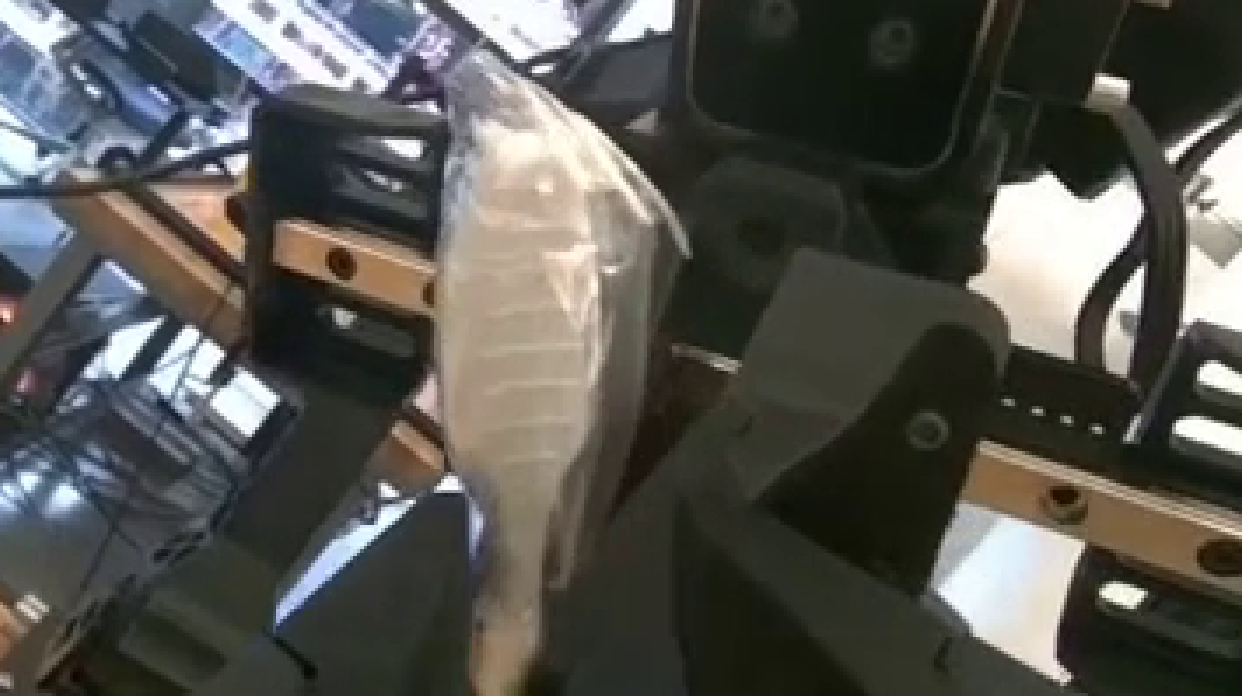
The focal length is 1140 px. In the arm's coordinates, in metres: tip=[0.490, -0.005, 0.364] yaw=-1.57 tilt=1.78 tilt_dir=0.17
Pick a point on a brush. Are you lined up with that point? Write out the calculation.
Brush: at (519, 351)
Spot straight below the gripper: (584, 523)
Gap right in the image ≈ -0.016 m
Gap up in the image ≈ -0.009 m (as if seen from straight overhead; perspective puts the point's pixel above the landing spot)
Image right, in the arm's axes = (cos(yaw), sin(yaw)) = (cos(-1.57), sin(-1.57)) = (0.001, -1.000)
Image up, in the arm's axes = (-sin(yaw), cos(yaw)) = (1.000, 0.001)
Move = gap right × image right + gap up × image up = -0.016 × (0.001, -1.000) + (-0.009) × (1.000, 0.001) = (-0.009, 0.016) m
Goal = tip + move = (0.490, -0.005) + (-0.009, 0.016) = (0.481, 0.011) m
Length of the move = √((-0.009)² + 0.016²) = 0.018 m
Lined up (within 0.02 m)? 0.018 < 0.02, so yes
